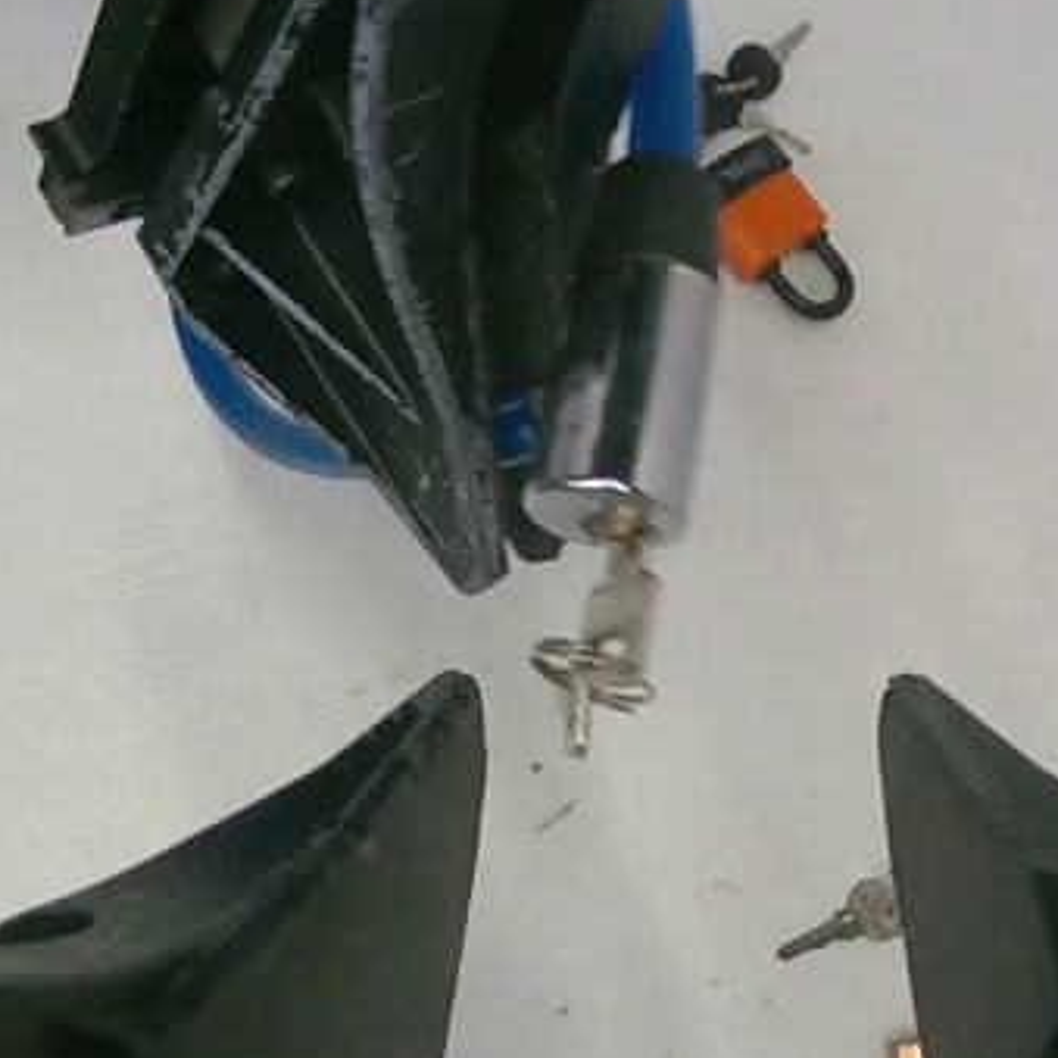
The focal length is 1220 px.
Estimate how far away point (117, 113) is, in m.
0.188
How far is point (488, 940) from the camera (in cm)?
36.1
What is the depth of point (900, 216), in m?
0.490
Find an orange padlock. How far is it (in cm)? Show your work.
Position in the image: (772, 220)
Edges: (724, 157), (829, 320)
Apparent span = √((829 - 724)² + (320 - 157)²) = 194 px
True span ≈ 7.1 cm
Depth = focal length · true span / apparent span = 1220 · 7.1 / 194 = 44.6 cm
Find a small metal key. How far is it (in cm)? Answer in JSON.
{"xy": [869, 915], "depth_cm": 38.7}
